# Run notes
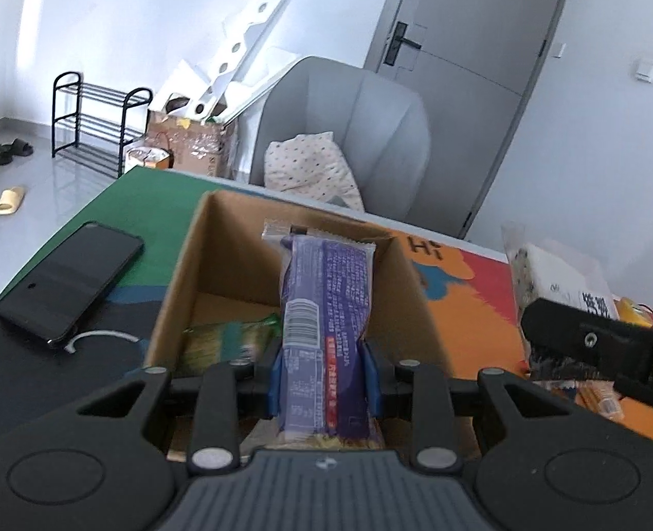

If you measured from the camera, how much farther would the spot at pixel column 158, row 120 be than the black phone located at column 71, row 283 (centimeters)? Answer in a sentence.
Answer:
Taking the black phone located at column 71, row 283 as the reference, the spot at pixel column 158, row 120 is farther away by 128.7cm.
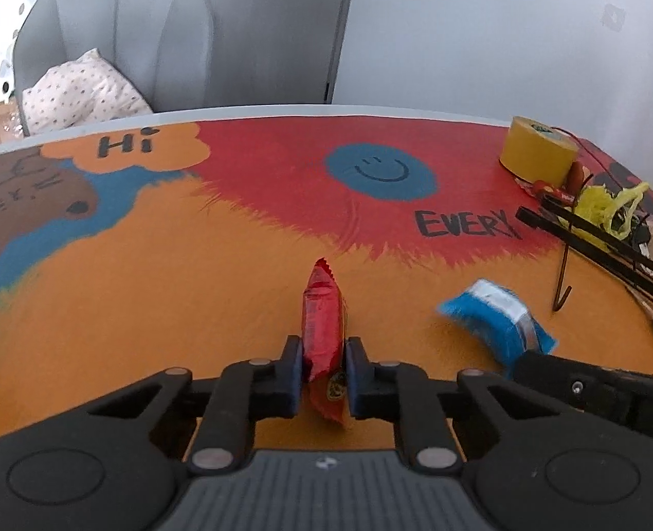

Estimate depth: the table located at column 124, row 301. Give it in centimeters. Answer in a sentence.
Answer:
The table located at column 124, row 301 appears at a camera distance of 17.6cm.
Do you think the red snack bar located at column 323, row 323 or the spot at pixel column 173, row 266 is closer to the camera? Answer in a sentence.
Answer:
Comparing how far the red snack bar located at column 323, row 323 and the spot at pixel column 173, row 266 are from the camera, the nearer is the red snack bar located at column 323, row 323.
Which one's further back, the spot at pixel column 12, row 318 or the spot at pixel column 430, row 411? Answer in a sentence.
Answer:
When the spot at pixel column 12, row 318 and the spot at pixel column 430, row 411 are compared by camera distance, the farther is the spot at pixel column 12, row 318.
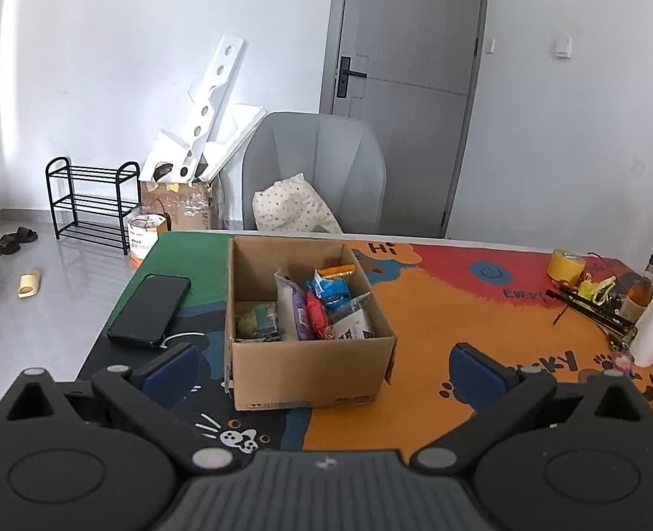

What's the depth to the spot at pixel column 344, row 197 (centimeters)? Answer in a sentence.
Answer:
From the lens, the spot at pixel column 344, row 197 is about 126.3cm away.
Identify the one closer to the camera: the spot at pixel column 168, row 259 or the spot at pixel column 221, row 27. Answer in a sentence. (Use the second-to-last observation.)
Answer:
Between the spot at pixel column 168, row 259 and the spot at pixel column 221, row 27, the one more in the foreground is the spot at pixel column 168, row 259.
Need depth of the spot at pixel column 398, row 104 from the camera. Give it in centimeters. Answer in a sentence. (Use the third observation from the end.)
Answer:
In camera coordinates, the spot at pixel column 398, row 104 has a depth of 99.1cm.
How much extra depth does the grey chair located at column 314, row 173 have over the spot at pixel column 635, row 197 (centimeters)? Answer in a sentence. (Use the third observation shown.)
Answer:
With the spot at pixel column 635, row 197 set to zero depth, the grey chair located at column 314, row 173 sits at 42.6cm.
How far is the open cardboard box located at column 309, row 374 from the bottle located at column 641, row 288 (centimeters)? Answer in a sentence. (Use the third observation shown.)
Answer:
The distance of the open cardboard box located at column 309, row 374 from the bottle located at column 641, row 288 is about 63.3cm.
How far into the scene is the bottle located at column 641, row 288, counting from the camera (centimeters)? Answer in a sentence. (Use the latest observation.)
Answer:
From where the picture was taken, the bottle located at column 641, row 288 is about 53.3cm away.
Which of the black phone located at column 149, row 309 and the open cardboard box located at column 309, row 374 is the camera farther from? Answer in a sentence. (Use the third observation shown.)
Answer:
Looking at the black phone located at column 149, row 309 and the open cardboard box located at column 309, row 374, the one further back is the black phone.
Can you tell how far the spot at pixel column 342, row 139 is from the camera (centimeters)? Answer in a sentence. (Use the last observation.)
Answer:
The z-distance from the camera to the spot at pixel column 342, row 139 is 123.4cm.
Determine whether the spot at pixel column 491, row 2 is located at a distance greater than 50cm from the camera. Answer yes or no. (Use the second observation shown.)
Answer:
yes
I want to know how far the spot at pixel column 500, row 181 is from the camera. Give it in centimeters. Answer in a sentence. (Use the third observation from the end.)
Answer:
Seen from the camera, the spot at pixel column 500, row 181 lies at a depth of 186.2cm.
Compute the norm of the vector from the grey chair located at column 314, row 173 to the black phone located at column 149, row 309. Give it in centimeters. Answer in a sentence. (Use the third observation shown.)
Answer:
The distance from the grey chair located at column 314, row 173 to the black phone located at column 149, row 309 is 89.5cm.
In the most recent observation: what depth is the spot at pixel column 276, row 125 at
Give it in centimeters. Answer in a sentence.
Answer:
The distance between the lens and the spot at pixel column 276, row 125 is 120.7cm.
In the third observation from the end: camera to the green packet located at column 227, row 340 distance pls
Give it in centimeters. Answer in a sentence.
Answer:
The image puts the green packet located at column 227, row 340 at a depth of 22.3cm.
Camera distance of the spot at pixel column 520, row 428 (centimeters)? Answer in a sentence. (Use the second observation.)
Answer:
The distance between the lens and the spot at pixel column 520, row 428 is 6.5cm.
